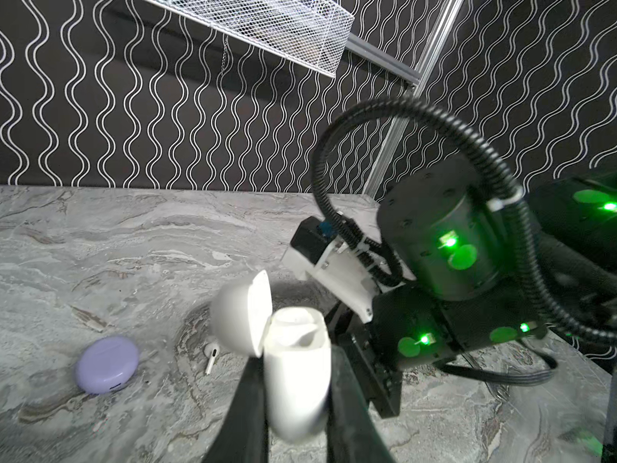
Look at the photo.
Q: I want the depth gap: how far behind the white charging case @ (298, 385) is point (159, 310)?
A: 0.252 metres
Q: How far into the scene is point (260, 126), counting from the camera?
A: 0.644 metres
Q: please estimate depth for point (203, 136)
A: 0.576 metres
Q: Does point (184, 205) lie farther from the camera than point (578, 202)?
A: Yes
Q: Is the camera more than 0.21 metres away from point (95, 164)?
A: Yes
Q: Tell me if point (583, 383) is beyond 1 metre from the camera.
A: No
